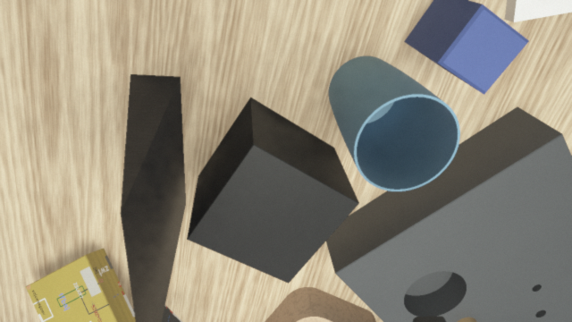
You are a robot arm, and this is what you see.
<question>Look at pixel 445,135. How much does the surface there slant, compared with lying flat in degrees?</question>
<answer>90</answer>
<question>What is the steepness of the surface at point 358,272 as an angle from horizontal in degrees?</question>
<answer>0</answer>
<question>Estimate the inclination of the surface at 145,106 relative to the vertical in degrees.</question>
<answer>0</answer>
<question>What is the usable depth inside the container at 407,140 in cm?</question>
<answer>7</answer>
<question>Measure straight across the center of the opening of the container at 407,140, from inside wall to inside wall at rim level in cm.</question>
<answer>4</answer>
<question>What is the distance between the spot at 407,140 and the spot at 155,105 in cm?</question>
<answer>12</answer>
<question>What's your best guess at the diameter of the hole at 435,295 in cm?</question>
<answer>4</answer>
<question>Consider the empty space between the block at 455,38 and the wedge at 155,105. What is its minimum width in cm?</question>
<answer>12</answer>
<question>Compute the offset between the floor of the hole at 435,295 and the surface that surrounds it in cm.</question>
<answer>2</answer>
